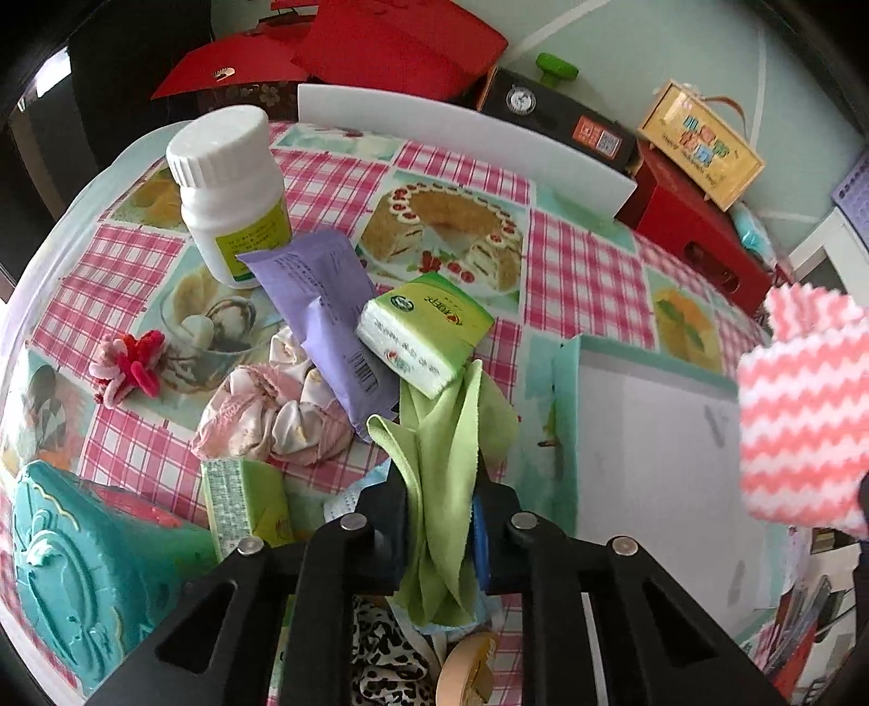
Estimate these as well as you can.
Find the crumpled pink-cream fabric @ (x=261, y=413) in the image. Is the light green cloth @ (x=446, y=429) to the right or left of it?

right

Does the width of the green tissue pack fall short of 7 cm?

yep

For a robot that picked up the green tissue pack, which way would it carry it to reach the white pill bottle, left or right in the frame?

left

